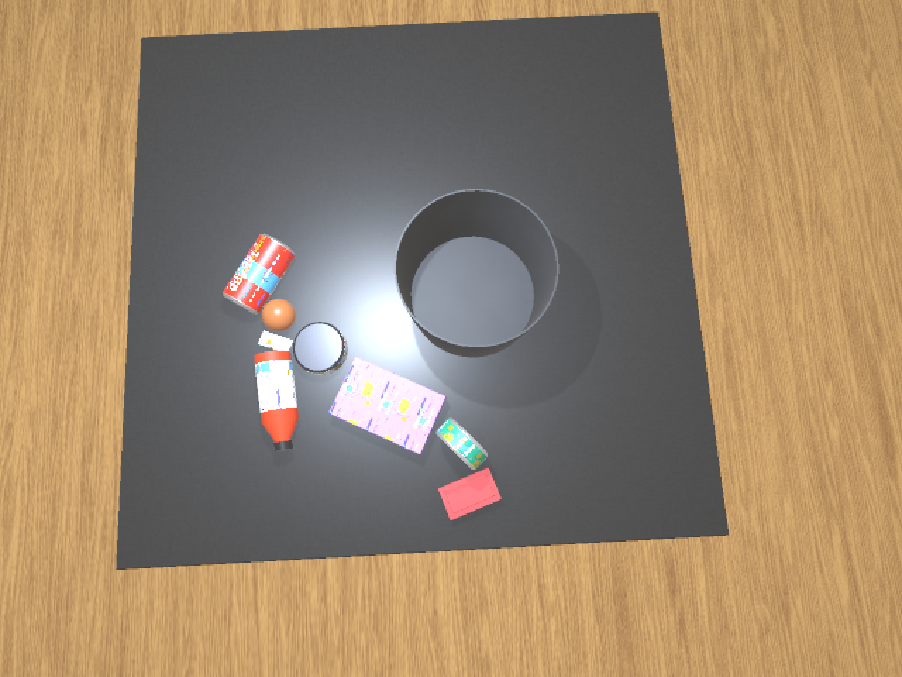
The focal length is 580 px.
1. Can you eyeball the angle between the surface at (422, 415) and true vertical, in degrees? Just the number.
90
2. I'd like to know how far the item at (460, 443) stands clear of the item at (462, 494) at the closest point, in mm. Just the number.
13
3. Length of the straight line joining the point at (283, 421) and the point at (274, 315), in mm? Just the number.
170
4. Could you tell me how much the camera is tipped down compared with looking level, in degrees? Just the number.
79
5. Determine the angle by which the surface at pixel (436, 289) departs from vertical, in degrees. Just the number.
90
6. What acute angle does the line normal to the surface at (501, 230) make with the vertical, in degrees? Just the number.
86
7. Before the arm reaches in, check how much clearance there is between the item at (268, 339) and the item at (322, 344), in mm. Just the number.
9
